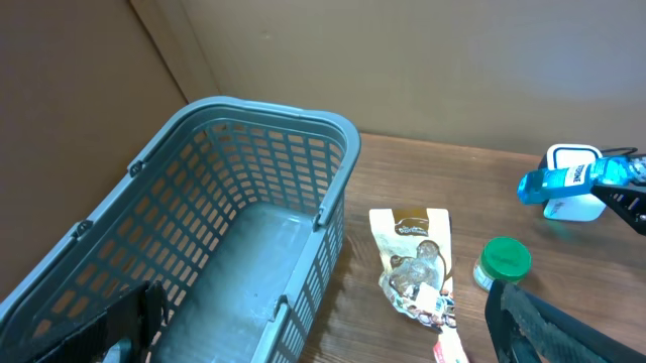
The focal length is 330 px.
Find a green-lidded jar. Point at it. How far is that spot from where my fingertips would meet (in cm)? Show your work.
Where the fingertips would meet: pixel (319, 298), depth ≈ 9.5 cm
Green-lidded jar: pixel (503, 263), depth ≈ 49.2 cm
Ahead = object depth - fingertip depth = 49.2 - 9.5 = 39.7 cm
Right of the fingertips ≈ 27.3 cm
Down from the fingertips ≈ 9.0 cm
Distance = √(ahead² + right² + down²) = √(39.7² + 27.3² + 9.0²) = 49.0 cm
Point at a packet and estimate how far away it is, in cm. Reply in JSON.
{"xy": [411, 231], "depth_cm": 59.8}
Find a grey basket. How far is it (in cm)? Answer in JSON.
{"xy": [216, 223], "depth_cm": 62.6}
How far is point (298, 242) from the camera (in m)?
0.63
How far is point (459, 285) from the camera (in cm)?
56.2
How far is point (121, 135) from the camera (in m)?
0.63
